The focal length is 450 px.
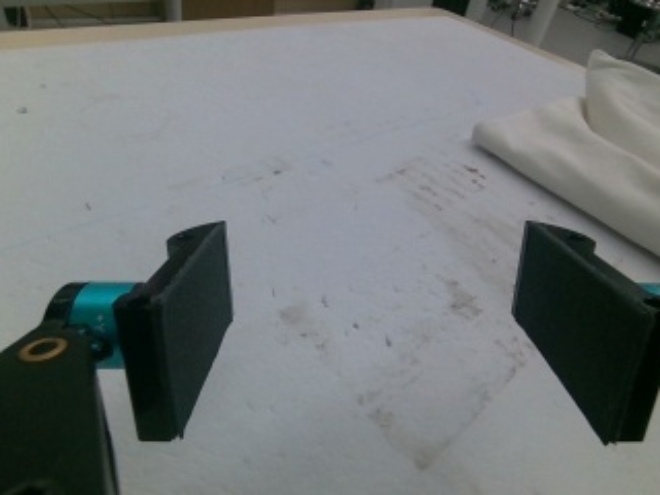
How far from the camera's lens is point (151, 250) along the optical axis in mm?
190

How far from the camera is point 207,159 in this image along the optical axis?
0.246 m

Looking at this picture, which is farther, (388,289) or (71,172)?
(71,172)

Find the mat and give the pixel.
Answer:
(636, 153)

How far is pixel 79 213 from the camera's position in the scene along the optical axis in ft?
0.654

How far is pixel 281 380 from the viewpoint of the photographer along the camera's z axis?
0.507 ft

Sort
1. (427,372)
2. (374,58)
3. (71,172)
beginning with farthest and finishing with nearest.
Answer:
(374,58) → (71,172) → (427,372)

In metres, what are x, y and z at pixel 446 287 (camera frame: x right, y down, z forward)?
(0.052, 0.018, 0.201)

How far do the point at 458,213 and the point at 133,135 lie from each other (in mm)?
189

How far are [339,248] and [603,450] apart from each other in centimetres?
12.7

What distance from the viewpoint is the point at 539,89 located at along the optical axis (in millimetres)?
430

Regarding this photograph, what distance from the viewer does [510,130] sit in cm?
30.2

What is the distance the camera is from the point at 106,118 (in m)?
0.262

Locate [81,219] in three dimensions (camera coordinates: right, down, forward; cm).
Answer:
(-10.9, -1.2, 19.7)

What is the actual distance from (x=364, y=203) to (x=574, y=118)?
0.182m

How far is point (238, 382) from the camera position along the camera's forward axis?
0.495 ft

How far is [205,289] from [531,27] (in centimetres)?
227.0

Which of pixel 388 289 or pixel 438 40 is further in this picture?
pixel 438 40
